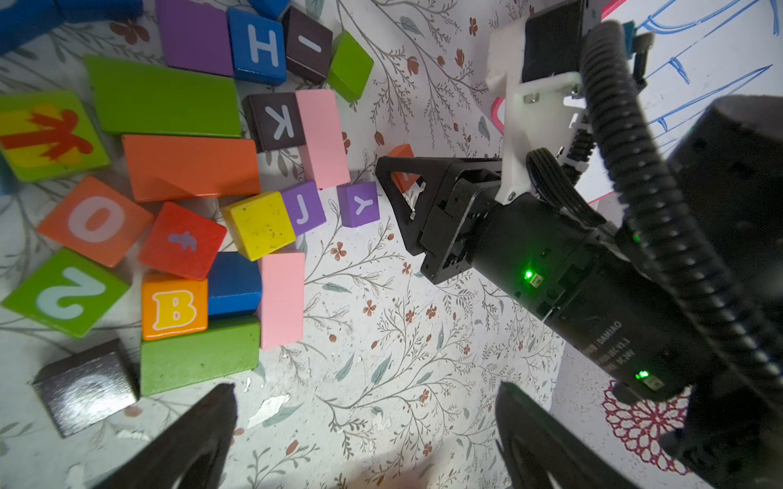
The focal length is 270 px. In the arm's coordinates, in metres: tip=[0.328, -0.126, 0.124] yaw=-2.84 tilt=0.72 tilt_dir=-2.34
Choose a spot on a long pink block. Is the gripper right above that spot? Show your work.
Long pink block: pixel (324, 161)
Spot straight below the gripper: (271, 304)
Gap right in the image ~ 0.040 m
Gap up in the image ~ 0.087 m
Image right, in the arm's axes = (cos(yaw), sin(yaw)) = (cos(-2.84), sin(-2.84)) = (-0.955, -0.297)
Image up, in the arm's axes = (-sin(yaw), cos(yaw)) = (0.297, -0.955)
Move = gap right * image right + gap up * image up = 0.040 * (-0.955, -0.297) + 0.087 * (0.297, -0.955) = (-0.012, -0.095) m
New position = tip + move = (0.328, -0.126) + (-0.012, -0.095) = (0.316, -0.221) m
Length of the move = sqrt((-0.012)**2 + (-0.095)**2) = 0.096 m
Lined up (within 0.02 m)? 0.096 >= 0.02, so no
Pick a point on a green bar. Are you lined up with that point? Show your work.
Green bar: pixel (183, 360)
Spot straight below the gripper: (271, 304)
Gap right in the image ~ -0.050 m
Gap up in the image ~ -0.019 m
Image right, in the arm's axes = (cos(yaw), sin(yaw)) = (cos(-2.84), sin(-2.84)) = (-0.955, -0.297)
Image up, in the arm's axes = (-sin(yaw), cos(yaw)) = (0.297, -0.955)
Move = gap right * image right + gap up * image up = -0.050 * (-0.955, -0.297) + (-0.019) * (0.297, -0.955) = (0.042, 0.033) m
New position = tip + move = (0.328, -0.126) + (0.042, 0.033) = (0.370, -0.093) m
Length of the move = sqrt(0.042**2 + 0.033**2) = 0.053 m
Lined up (within 0.02 m)? 0.053 >= 0.02, so no
